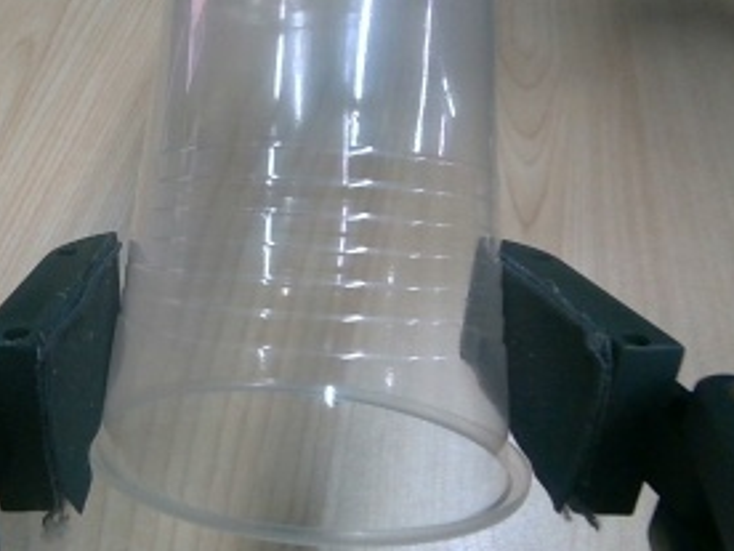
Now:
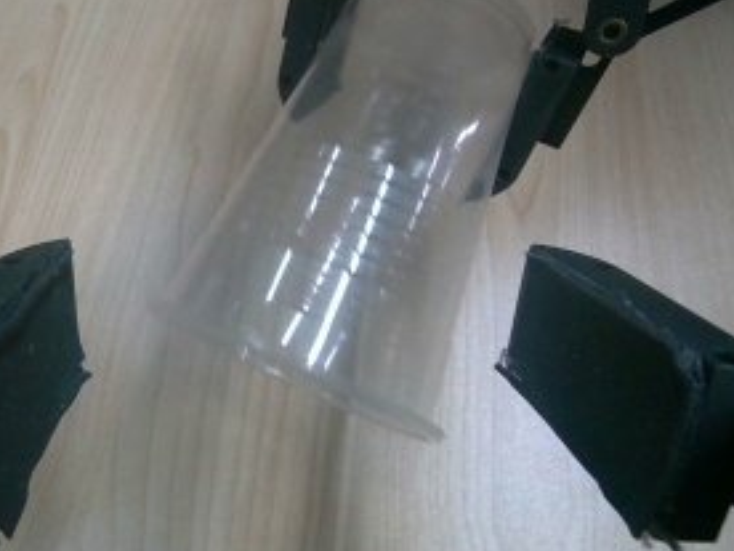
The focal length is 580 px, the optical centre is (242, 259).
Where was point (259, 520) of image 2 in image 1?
[234, 514]
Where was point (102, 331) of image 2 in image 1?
hidden
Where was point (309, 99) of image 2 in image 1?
moved
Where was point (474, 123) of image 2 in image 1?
moved
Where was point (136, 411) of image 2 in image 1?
hidden
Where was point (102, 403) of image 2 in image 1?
hidden
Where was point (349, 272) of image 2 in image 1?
moved
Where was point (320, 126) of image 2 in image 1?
moved
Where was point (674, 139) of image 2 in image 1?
[675, 171]
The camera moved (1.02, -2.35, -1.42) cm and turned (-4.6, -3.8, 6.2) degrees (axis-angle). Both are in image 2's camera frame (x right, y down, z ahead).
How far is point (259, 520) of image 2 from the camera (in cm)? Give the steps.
Same point in image 1: (234, 514)
Lens distortion: small
Corrected for the turn = (234, 514) rotated by (4.6, 3.8, -6.2) degrees = (296, 458)
Shift in y = 458 - 520 = -62 px
Pixels from centre = 458 - 259 = 199 px
Depth = (focal length × move down - pixels from centre × move ahead) / shift = (580 × (-2.35) - 199 × (-1.42)) / (-62) = (-1363 - (-282.58)) / (-62) = -1080.42 / (-62) = 17.4 cm
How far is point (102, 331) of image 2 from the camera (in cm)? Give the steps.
Same point in image 1: hidden, so can't triangulate
Depth by eye ≈ 21.1 cm
